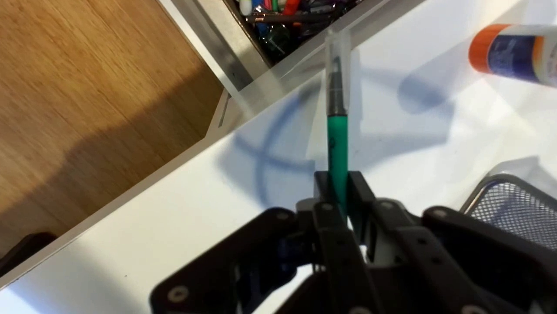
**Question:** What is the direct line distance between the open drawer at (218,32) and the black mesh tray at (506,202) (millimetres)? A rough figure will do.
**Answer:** approx. 478 millimetres

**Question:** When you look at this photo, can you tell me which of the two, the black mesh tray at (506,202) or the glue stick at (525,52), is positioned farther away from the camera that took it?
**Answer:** the black mesh tray

